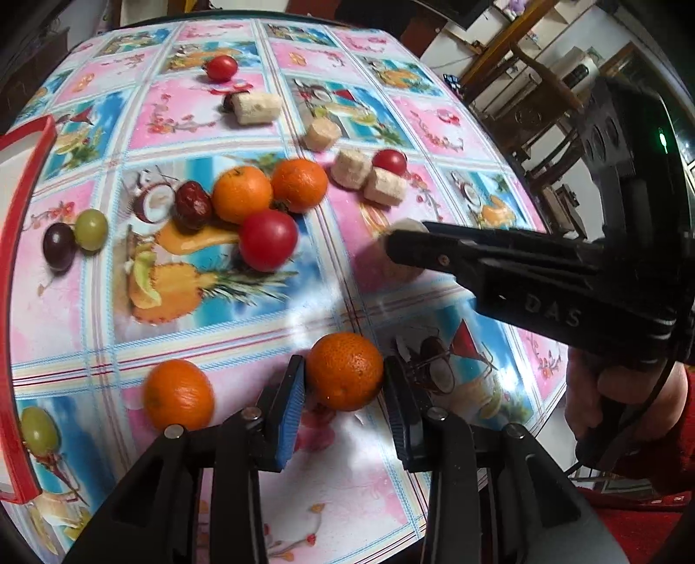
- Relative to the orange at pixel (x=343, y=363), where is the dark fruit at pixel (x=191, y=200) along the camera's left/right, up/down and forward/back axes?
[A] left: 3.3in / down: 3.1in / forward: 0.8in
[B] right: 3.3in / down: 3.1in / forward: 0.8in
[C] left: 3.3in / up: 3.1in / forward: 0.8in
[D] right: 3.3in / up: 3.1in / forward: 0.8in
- C
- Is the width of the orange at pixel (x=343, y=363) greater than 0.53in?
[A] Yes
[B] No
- A
